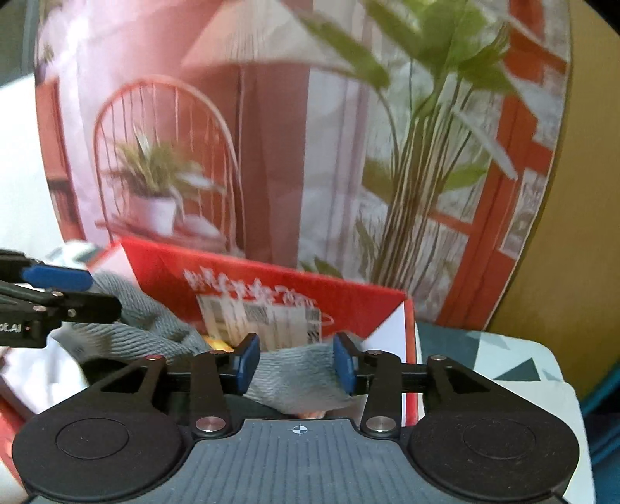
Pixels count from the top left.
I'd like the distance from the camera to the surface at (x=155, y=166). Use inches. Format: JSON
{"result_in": 20.1}
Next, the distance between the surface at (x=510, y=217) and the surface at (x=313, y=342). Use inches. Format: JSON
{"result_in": 14.5}
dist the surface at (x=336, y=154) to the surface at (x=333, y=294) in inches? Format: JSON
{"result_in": 10.1}
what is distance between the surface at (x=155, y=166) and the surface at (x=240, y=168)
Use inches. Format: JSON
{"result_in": 7.7}
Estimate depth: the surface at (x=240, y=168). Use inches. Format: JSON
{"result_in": 18.4}
